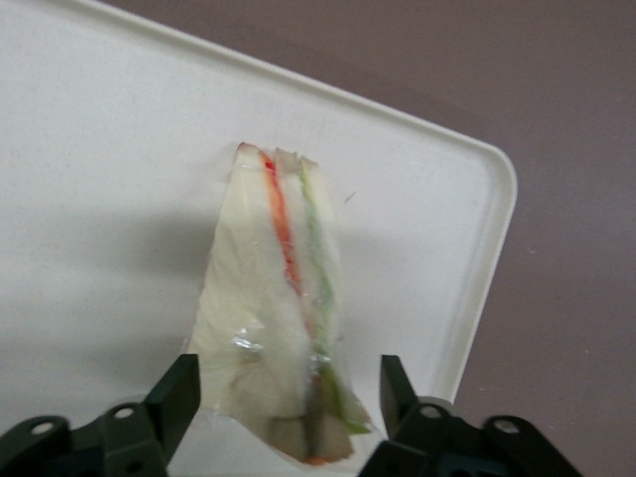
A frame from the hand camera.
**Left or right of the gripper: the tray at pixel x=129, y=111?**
Looks like left.

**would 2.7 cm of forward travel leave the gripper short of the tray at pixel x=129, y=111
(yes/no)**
Yes.

